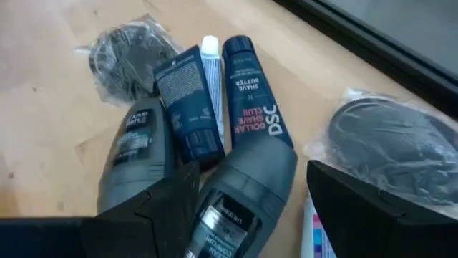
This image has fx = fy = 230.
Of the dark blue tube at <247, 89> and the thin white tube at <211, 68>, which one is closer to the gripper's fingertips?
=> the dark blue tube
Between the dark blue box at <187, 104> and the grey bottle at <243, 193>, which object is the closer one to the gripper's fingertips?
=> the grey bottle
